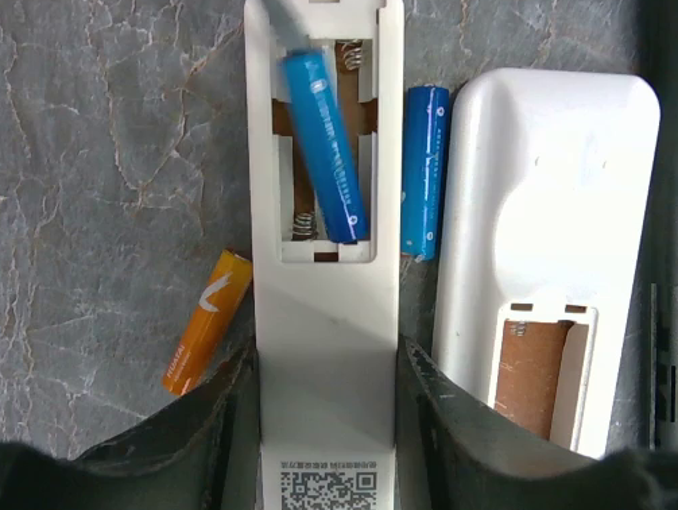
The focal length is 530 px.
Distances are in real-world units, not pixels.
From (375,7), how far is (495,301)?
7.3 cm

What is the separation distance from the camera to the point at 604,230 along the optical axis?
12.5 centimetres

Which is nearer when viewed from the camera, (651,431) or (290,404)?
(290,404)

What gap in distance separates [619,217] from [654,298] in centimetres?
3.4

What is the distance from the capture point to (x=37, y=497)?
3.7cm

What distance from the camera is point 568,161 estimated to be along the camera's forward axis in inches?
4.83

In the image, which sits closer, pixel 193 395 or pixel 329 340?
pixel 193 395

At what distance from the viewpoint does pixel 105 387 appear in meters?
0.152

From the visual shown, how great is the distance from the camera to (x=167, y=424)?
8.6cm

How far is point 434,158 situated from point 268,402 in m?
0.074

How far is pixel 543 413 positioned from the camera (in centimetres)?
14.2

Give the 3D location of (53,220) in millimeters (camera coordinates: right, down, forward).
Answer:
(-78, -9, 144)

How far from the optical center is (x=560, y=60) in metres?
0.139

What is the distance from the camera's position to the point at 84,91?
0.455 ft

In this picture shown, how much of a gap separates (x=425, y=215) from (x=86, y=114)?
9.2 cm

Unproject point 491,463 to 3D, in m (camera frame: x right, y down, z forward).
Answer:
(0.018, 0.025, 0.062)

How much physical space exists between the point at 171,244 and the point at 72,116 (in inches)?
1.64

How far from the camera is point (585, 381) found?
13.5 cm

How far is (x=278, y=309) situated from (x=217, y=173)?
0.042 m

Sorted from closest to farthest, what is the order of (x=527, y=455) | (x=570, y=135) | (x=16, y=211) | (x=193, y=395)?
(x=527, y=455), (x=193, y=395), (x=570, y=135), (x=16, y=211)

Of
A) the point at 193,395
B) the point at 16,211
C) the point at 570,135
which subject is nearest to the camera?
the point at 193,395

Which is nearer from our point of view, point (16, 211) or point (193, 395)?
point (193, 395)

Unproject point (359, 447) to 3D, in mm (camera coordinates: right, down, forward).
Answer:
(5, 49, 132)
